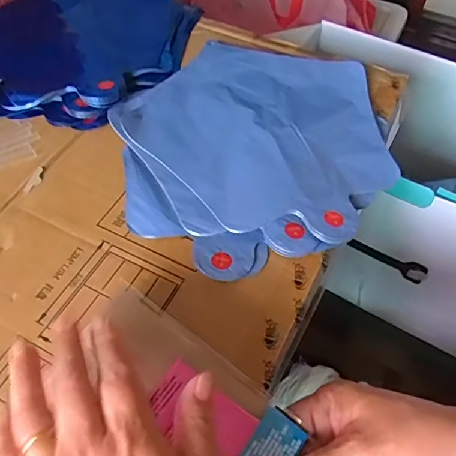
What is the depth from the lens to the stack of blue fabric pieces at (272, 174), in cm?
41.5
